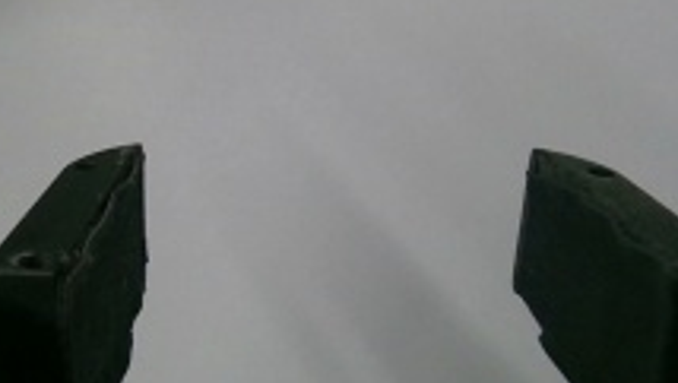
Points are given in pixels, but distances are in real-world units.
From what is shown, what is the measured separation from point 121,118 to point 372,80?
0.09 metres

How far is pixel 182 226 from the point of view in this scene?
8.68 inches

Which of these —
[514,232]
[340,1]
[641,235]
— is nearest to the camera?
[641,235]

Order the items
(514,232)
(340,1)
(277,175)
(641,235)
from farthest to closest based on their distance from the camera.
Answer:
(340,1) → (277,175) → (514,232) → (641,235)

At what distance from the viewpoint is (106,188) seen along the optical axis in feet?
0.28

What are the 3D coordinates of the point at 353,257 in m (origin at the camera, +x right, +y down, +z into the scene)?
(0.004, 0.019, 0.204)

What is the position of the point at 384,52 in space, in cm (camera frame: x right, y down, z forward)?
(1.6, -4.9, 24.1)

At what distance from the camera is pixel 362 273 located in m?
0.20

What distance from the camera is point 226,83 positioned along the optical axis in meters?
0.25

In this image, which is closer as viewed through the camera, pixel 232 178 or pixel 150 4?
pixel 232 178

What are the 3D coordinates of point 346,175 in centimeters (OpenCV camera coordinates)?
(0.2, -0.5, 21.8)

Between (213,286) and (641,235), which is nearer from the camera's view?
(641,235)

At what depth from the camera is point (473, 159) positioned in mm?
213

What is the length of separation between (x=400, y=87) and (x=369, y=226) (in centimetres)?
5.2

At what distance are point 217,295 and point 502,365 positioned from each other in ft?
0.27

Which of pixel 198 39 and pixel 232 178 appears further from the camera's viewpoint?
pixel 198 39

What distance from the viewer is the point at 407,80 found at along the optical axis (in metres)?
0.23

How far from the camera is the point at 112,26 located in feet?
0.90

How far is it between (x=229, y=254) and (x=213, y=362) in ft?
0.11

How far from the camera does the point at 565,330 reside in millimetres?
93

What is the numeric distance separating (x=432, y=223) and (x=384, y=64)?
63 millimetres

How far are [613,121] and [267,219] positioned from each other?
4.21 inches

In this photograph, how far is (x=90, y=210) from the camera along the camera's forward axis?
79mm
